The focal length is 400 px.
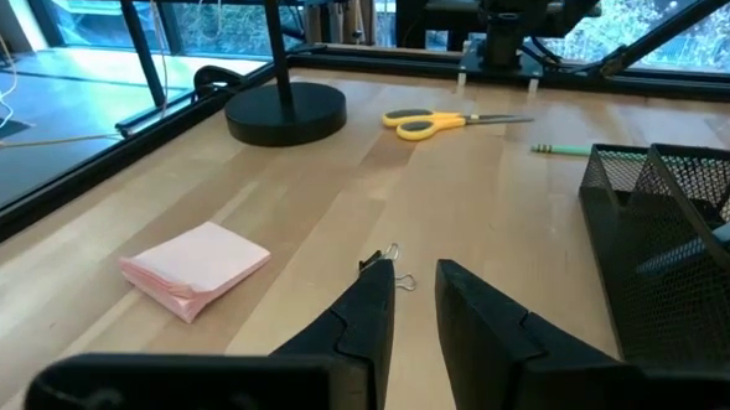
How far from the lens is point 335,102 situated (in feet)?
1.701

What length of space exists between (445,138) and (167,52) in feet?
12.101

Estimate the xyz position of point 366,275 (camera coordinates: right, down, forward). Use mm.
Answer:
(0, 16, 93)

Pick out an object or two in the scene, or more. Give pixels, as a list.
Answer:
- clip (371, 261)

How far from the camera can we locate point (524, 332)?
0.065 metres

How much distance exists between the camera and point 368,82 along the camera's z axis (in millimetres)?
662

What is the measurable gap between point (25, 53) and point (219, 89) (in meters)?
4.701

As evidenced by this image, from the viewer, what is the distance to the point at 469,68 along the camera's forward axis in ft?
2.085

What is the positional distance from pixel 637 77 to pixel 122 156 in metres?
0.712

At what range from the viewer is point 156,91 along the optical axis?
9.375 ft

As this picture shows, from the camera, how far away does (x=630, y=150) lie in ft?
1.112

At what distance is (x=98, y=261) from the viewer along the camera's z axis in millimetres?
322

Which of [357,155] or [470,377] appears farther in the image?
[357,155]

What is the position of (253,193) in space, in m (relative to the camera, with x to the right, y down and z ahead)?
(-0.110, -0.011, 0.398)

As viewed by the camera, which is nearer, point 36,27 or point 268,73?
point 268,73

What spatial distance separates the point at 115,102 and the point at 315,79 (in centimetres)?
307.3

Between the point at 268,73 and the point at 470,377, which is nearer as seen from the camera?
the point at 470,377

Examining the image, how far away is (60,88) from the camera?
11.063 ft
